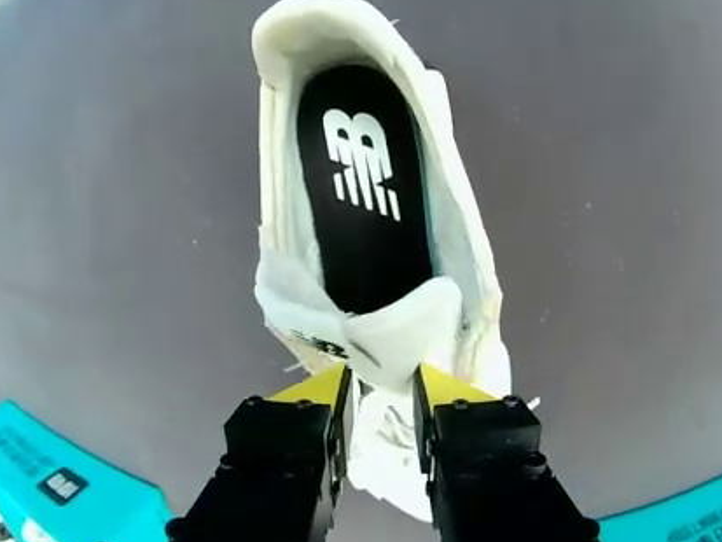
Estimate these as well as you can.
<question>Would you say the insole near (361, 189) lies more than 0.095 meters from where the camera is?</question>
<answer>Yes.</answer>
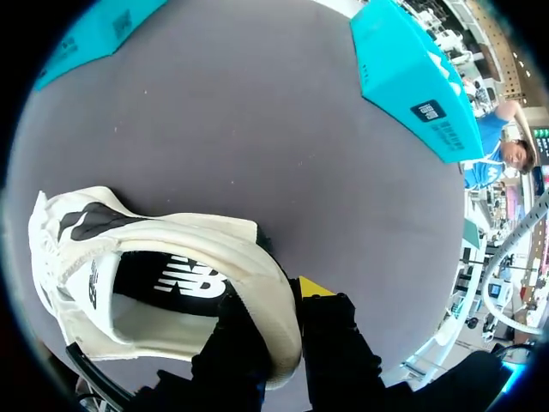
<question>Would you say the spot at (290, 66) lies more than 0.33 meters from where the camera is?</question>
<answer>No.</answer>
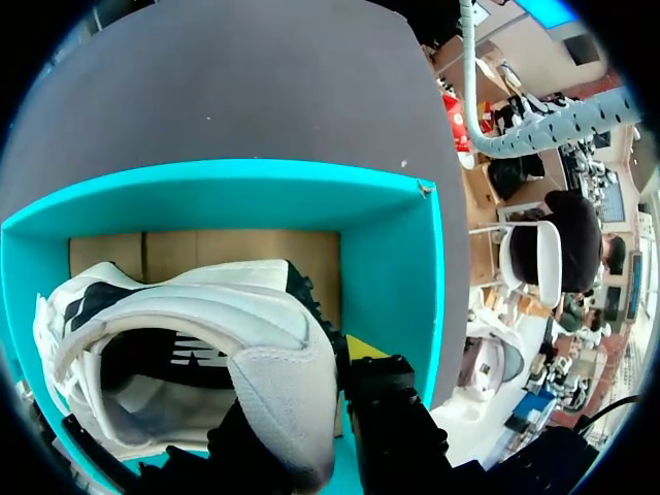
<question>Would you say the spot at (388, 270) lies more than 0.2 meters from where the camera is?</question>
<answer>No.</answer>
